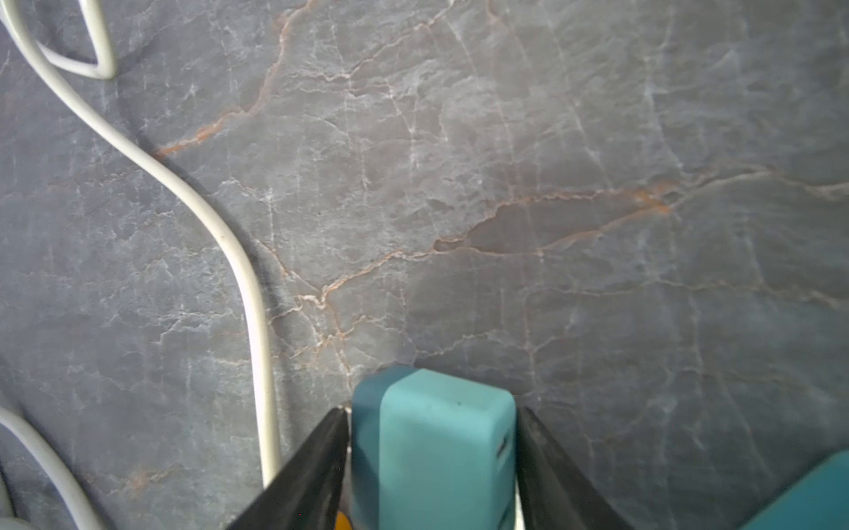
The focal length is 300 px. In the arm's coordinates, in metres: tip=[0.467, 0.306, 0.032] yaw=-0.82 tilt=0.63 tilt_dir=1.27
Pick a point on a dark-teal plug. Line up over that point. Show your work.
Dark-teal plug: at (437, 458)
Spot straight below the gripper: (424, 426)
Gap right in the image ≈ 0.008 m
Gap up in the image ≈ 0.000 m
Image right, in the arm's axes = (cos(yaw), sin(yaw)) = (cos(-0.82), sin(-0.82)) = (0.682, -0.731)
Image up, in the arm's axes = (-sin(yaw), cos(yaw)) = (0.731, 0.682)
Move = gap right * image right + gap up * image up = 0.008 * (0.682, -0.731) + 0.000 * (0.731, 0.682) = (0.005, -0.006) m
Goal = tip + move = (0.467, 0.306) + (0.005, -0.006) = (0.472, 0.300) m
Distance to move = sqrt(0.005^2 + (-0.006)^2) = 0.008 m
Lined up to begin with (within 0.02 m)? 0.008 < 0.02, so yes
